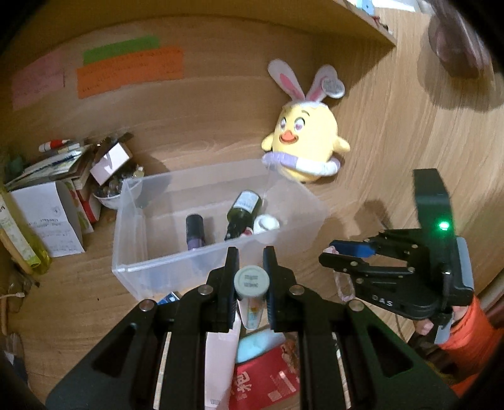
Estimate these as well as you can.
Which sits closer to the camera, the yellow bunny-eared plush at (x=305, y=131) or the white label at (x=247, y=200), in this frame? Pretty sure it's the white label.
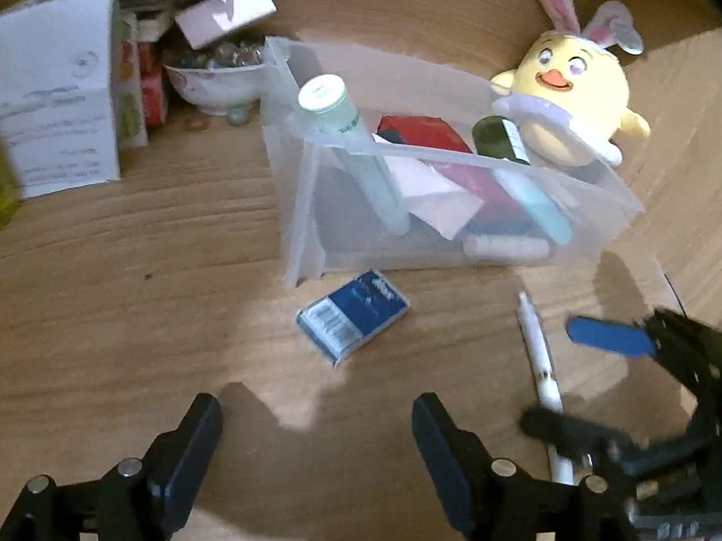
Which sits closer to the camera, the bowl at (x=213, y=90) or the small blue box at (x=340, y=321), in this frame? Pretty sure it's the small blue box.
